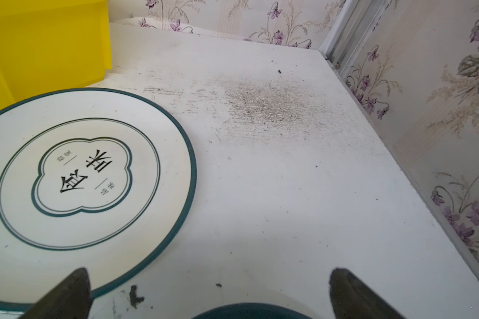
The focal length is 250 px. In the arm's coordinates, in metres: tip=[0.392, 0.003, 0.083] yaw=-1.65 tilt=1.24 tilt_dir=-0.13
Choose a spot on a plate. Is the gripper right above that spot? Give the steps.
Plate: pixel (61, 189)
Where the gripper would land: (189, 317)
Offset right in the picture ~ -0.102 m
Offset up in the picture ~ 0.079 m
Picture right, in the arm's axes = (cos(yaw), sin(yaw)) = (cos(-1.65), sin(-1.65)) = (-0.079, -0.997)
Picture up, in the arm's axes = (-sin(yaw), cos(yaw)) = (0.997, -0.079)
Move = offset right * picture right + offset up * picture up = -0.102 * (-0.079, -0.997) + 0.079 * (0.997, -0.079) = (0.087, 0.095) m
Target = tip + move = (0.392, 0.003) + (0.087, 0.095) = (0.479, 0.098) m
Length of the move = sqrt(0.087**2 + 0.095**2) = 0.129 m
Lined up (within 0.02 m)? 0.129 >= 0.02, so no
